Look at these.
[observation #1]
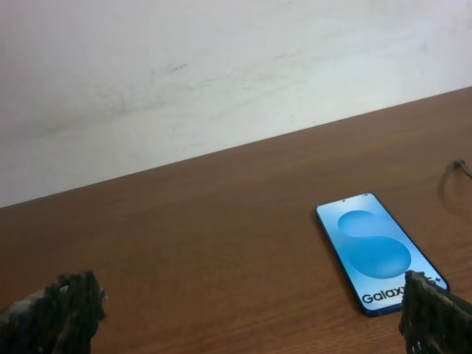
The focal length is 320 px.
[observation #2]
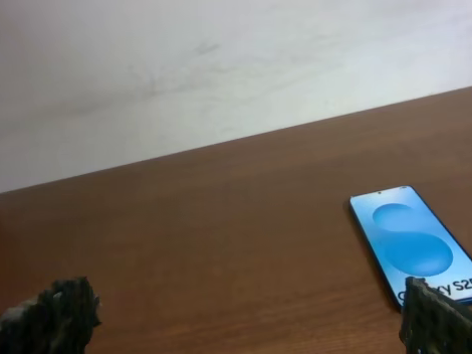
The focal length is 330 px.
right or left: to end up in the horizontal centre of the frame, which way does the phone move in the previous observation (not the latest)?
Left.
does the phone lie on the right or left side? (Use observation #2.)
Right.
